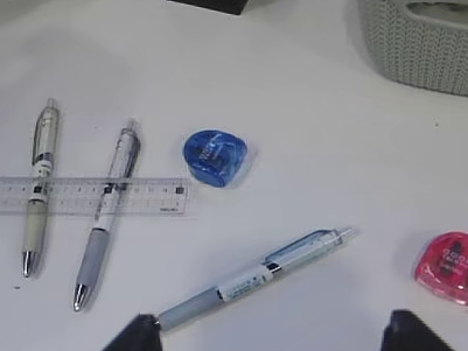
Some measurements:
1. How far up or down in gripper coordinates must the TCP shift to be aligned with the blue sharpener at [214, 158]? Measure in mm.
56 millimetres down
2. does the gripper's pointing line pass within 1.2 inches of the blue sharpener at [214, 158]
no
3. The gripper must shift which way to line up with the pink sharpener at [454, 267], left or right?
right
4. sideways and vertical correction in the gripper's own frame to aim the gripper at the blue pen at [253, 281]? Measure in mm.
5 millimetres left, then 112 millimetres down
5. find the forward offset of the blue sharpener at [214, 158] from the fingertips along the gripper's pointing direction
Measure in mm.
about 269 millimetres
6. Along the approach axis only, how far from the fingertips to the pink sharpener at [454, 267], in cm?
about 18.6 centimetres
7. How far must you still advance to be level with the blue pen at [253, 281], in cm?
about 20.0 centimetres
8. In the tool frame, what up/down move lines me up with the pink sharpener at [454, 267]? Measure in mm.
96 millimetres down
